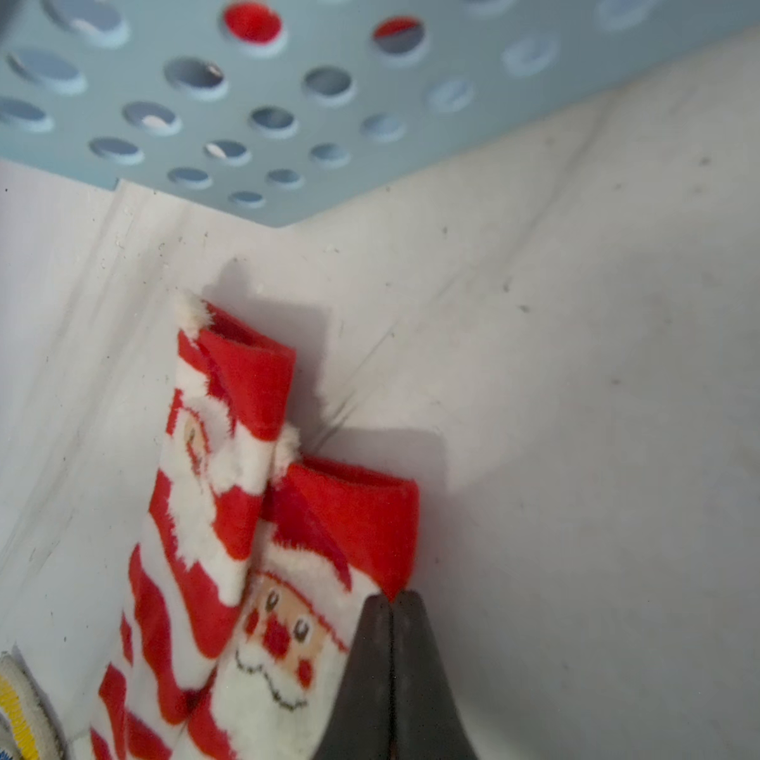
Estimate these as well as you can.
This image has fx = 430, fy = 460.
> As a diptych made by cutting this image in two, which panel omits the part of the blue basket at 256,109, right or left?
Options: left | right
right
> Is the horizontal gap from the blue basket at 256,109 to the left edge bigger than half the image width?
Options: yes | no
no
